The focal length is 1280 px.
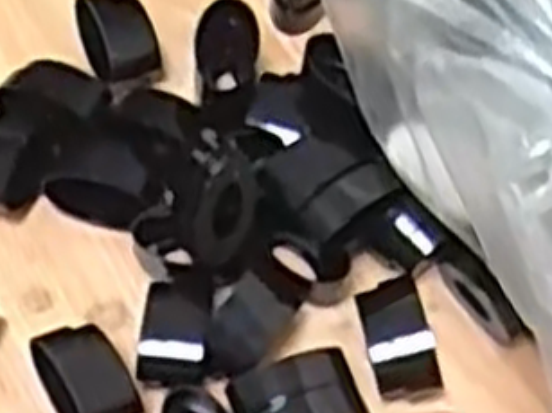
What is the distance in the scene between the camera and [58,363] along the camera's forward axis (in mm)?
345

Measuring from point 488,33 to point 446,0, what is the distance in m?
0.01

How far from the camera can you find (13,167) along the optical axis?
37.6cm

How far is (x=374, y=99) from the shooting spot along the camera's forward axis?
1.165 ft

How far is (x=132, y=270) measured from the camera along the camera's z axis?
0.38m

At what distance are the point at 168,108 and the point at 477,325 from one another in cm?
11.3

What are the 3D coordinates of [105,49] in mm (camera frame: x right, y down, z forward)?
(-54, -50, 405)

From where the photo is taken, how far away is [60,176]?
373mm

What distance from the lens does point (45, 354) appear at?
345 mm

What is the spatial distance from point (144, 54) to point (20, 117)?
0.05 m

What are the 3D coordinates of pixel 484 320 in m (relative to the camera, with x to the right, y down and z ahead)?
(0.059, 0.032, 0.368)

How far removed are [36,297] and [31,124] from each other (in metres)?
0.05

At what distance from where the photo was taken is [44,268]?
37.7cm

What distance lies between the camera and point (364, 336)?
1.218ft

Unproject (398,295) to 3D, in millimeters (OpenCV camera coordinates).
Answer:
(34, 25, 365)

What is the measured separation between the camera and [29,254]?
38.0 cm
